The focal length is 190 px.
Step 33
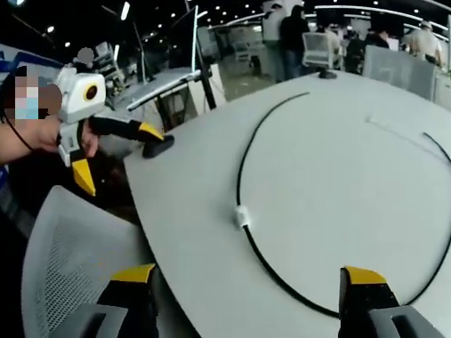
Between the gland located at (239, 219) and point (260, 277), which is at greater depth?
gland located at (239, 219)
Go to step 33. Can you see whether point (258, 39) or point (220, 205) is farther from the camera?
point (258, 39)
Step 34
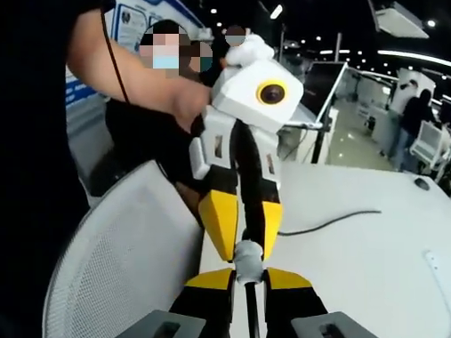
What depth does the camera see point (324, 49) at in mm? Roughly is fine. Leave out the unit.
3306
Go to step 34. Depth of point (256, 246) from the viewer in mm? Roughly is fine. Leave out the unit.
115
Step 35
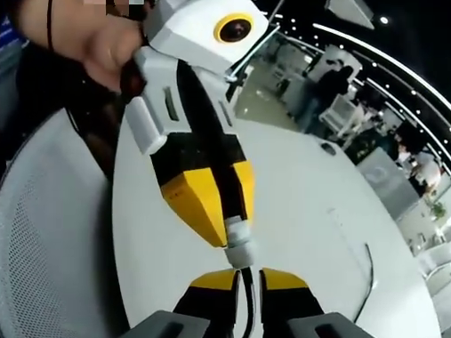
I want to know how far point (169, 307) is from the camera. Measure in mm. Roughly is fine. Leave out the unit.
210
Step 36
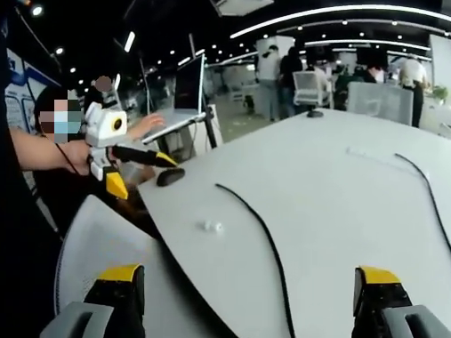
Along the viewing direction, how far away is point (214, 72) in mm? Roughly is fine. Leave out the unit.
4644
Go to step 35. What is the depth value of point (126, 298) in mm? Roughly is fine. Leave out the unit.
193
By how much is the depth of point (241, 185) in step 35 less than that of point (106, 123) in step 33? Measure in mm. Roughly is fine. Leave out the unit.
131
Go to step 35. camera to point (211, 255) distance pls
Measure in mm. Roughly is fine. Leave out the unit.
300
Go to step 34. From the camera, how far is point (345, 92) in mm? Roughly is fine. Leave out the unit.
3901
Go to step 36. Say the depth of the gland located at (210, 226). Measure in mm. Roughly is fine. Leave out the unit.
371
